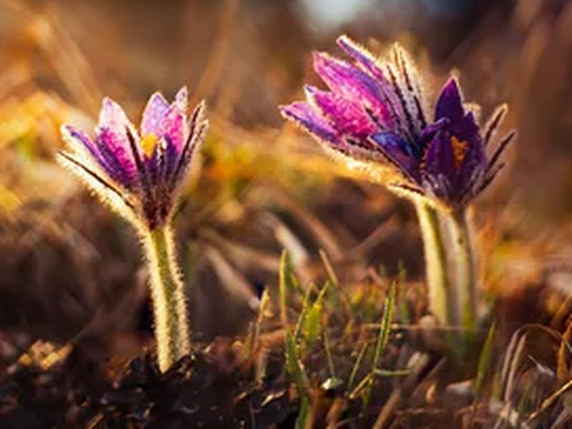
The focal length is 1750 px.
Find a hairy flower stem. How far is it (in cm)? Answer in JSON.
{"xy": [167, 297], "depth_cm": 54.0}
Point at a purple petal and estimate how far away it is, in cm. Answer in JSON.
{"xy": [116, 144], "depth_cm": 53.1}
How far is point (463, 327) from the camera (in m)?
0.57
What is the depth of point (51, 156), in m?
0.75
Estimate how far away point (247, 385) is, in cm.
54.5
